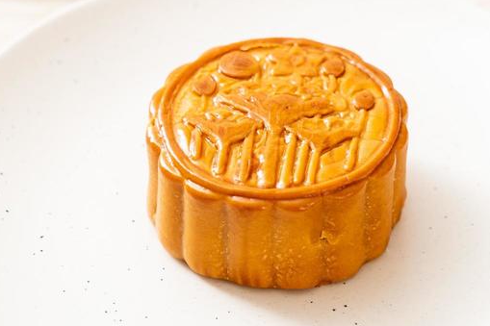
Between the golden mooncake at x=276, y=163 and point x=454, y=197, what's the distance?
(A) 140 mm
(B) 69 mm
(B)
Looking at this photo, what's the depth of the golden mooncake at x=276, y=163?
(A) 145 mm
(B) 1118 mm
(C) 566 mm
(D) 286 mm
(C)
Any idea how far point x=159, y=284 is from point x=1, y=113?
(A) 348 mm
(B) 175 mm
(C) 88 mm
(C)
So how far away from us is point x=159, y=284 in this picture?
(A) 1144 mm
(B) 577 mm
(B)
I want to know how far point x=1, y=113 is from the camera.
(A) 623 mm
(B) 4288 mm
(C) 1185 mm
(D) 2254 mm
(A)
What's the distance from my viewpoint to point x=182, y=229?
(A) 161 mm
(B) 305 mm
(C) 576 mm
(C)
please estimate depth for point x=454, y=197
(A) 1146 mm
(B) 317 mm
(C) 603 mm
(C)
